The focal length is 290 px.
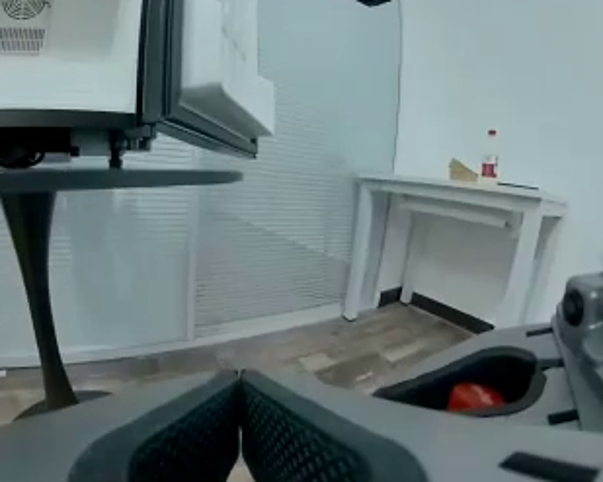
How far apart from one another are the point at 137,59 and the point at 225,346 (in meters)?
1.079

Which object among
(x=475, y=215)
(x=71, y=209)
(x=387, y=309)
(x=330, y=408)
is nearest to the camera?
(x=330, y=408)

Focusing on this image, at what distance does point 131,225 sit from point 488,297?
1.665 m

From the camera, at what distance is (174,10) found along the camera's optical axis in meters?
0.264

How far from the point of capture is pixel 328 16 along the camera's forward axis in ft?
3.713

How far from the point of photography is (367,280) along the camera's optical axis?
1657 mm

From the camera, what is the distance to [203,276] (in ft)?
3.460

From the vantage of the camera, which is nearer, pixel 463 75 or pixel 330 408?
pixel 330 408

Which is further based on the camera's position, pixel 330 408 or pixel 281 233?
pixel 281 233

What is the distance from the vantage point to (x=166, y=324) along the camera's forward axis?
1.005 m

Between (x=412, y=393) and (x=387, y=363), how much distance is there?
1145 mm

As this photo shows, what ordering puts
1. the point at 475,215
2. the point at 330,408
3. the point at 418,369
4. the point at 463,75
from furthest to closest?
the point at 463,75 > the point at 475,215 > the point at 418,369 > the point at 330,408

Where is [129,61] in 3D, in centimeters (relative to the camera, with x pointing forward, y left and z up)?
(27.5, 19.5, 21.6)

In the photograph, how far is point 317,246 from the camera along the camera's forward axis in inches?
53.92

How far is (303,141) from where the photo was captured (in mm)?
1194

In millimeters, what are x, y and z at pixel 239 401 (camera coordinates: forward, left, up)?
(99, 21, -58)

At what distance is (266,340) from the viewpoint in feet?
4.044

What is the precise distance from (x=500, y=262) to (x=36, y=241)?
1.767 meters

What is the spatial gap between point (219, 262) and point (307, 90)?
2.580 feet

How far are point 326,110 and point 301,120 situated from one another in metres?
0.148

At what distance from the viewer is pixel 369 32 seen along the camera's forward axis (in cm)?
128.9

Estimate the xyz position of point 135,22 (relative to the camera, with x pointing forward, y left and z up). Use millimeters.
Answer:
(266, 188, 268)

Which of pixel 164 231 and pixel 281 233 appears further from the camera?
pixel 281 233
